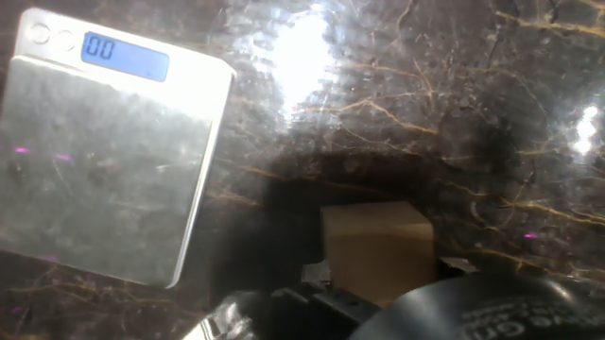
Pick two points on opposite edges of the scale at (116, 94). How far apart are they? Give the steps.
Actual size ≈ 12.4 cm
Edge pixels: (70, 265), (130, 34)
Apparent size = √((130 - 70)² + (265 - 34)²) = 239 px
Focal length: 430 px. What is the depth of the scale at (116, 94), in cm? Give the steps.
Distance from the camera = focal length × actual size / apparent size = 430 × 12.4 / 239 = 22.3 cm
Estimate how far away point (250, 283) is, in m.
0.245
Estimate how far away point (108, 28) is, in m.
0.216
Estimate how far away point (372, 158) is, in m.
0.238
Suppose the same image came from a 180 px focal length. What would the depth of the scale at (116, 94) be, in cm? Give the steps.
Distance from the camera = focal length × actual size / apparent size = 180 × 12.4 / 239 = 9.3 cm
